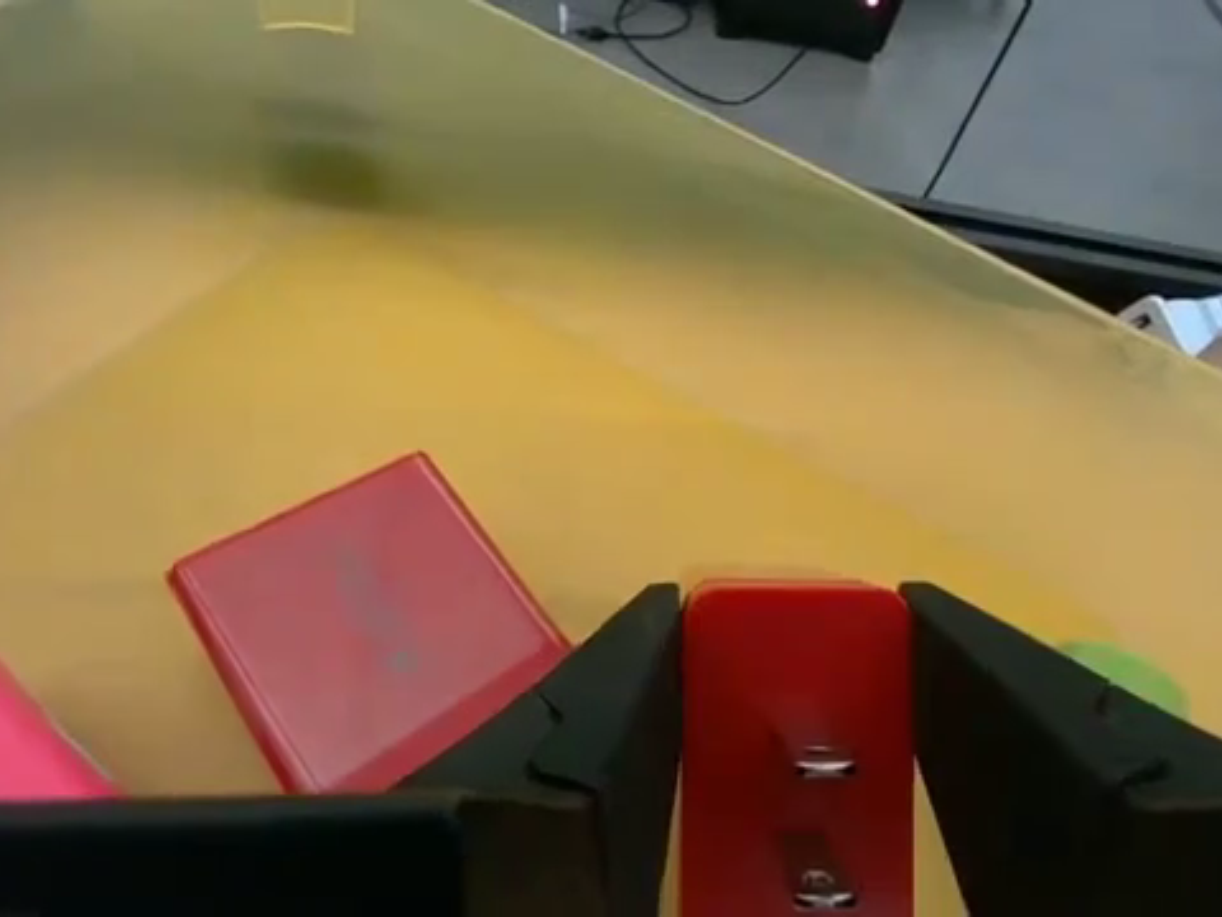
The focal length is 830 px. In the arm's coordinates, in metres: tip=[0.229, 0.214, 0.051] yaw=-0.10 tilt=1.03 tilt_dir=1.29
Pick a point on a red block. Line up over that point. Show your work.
Red block: at (798, 742)
Spot straight below the gripper: (785, 610)
Gap right in the picture: about -0.002 m
Gap up in the picture: about -0.019 m
Picture right, in the arm's axes = (cos(yaw), sin(yaw)) = (cos(-0.10), sin(-0.10)) = (0.995, -0.100)
Picture up, in the arm's axes = (-sin(yaw), cos(yaw)) = (0.100, 0.995)
Move = gap right * picture right + gap up * picture up = -0.002 * (0.995, -0.100) + (-0.019) * (0.100, 0.995) = (-0.004, -0.019) m
Target = tip + move = (0.229, 0.214) + (-0.004, -0.019) = (0.225, 0.195) m
Distance to move = sqrt((-0.004)^2 + (-0.019)^2) = 0.019 m
Lined up before the move (within 0.02 m)? 0.019 < 0.02, so yes
